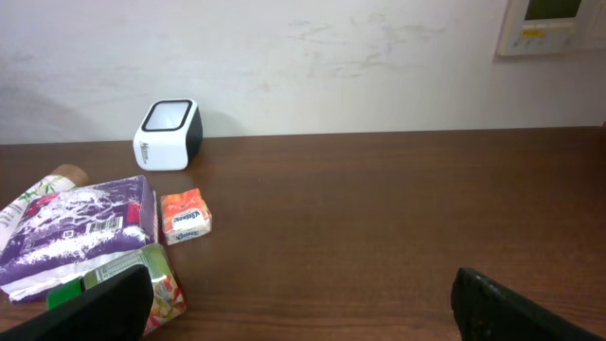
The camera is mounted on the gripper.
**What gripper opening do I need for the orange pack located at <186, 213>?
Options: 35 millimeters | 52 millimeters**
52 millimeters

